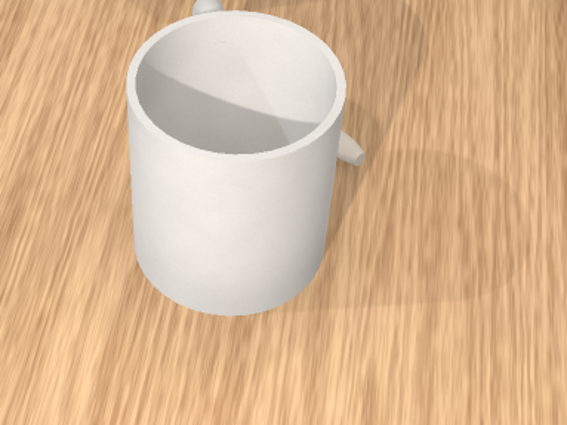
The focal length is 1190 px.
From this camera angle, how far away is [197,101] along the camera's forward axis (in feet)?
1.423

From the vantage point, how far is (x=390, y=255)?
44.7cm

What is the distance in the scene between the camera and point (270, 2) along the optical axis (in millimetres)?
538

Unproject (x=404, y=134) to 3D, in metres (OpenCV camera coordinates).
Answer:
(0.049, -0.032, 0.489)

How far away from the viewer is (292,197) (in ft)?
1.263

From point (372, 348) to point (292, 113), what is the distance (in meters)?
0.088

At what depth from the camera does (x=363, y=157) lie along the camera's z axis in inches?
18.59

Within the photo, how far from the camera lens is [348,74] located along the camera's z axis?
51.0 cm

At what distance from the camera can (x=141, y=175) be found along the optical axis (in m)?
0.392

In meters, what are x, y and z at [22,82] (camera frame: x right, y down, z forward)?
(-0.110, -0.055, 0.496)

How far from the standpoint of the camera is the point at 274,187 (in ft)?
1.234

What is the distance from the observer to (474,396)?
40.9 cm

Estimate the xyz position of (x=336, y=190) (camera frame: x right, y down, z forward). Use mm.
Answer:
(20, -9, 466)
